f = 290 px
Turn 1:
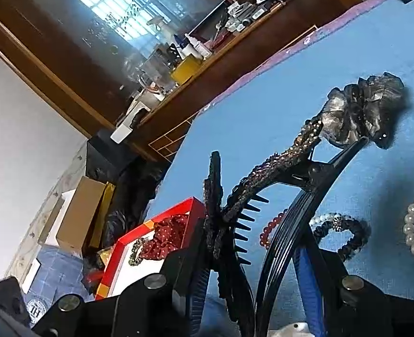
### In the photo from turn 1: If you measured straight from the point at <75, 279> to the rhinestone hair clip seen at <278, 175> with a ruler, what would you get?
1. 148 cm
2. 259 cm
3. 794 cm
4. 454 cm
1

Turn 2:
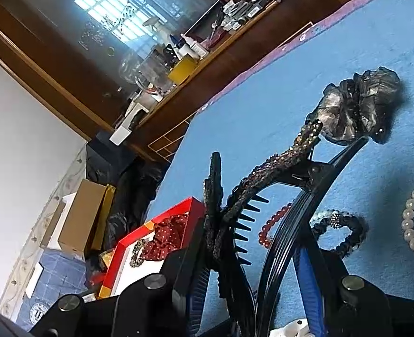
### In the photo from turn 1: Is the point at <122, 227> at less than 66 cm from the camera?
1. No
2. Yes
1

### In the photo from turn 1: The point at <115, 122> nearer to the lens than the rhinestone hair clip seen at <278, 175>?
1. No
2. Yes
1

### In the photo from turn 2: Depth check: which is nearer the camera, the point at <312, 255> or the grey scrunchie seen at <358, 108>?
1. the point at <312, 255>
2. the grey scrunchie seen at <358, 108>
1

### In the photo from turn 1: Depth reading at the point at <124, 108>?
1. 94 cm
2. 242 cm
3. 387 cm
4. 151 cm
4

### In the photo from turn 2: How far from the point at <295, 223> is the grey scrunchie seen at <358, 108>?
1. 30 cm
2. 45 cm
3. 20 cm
3

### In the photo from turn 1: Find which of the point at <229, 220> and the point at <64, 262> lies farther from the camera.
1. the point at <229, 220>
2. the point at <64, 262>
2

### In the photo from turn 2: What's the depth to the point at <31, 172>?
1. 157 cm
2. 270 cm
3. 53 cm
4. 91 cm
1

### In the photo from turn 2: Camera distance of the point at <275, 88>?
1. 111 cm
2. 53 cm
2

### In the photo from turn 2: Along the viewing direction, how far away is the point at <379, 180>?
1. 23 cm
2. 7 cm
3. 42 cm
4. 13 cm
1

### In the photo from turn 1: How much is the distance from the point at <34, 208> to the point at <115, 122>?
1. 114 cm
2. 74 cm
2

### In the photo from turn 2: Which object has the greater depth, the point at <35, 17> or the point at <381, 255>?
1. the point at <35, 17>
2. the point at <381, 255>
1

